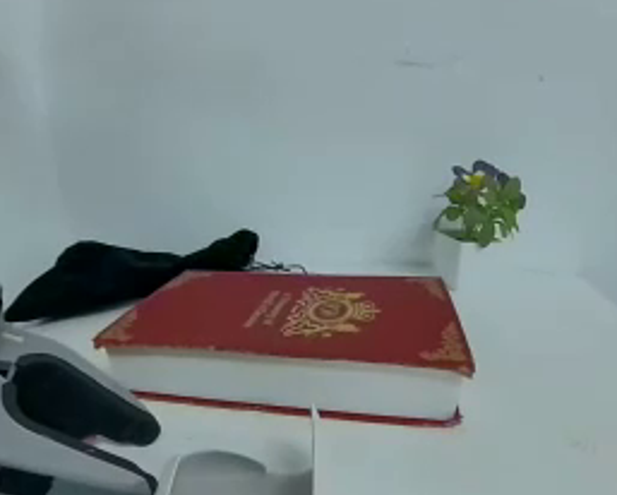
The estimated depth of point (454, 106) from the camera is 482mm.
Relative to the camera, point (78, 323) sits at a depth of 398mm.
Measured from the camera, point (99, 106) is 540mm away.
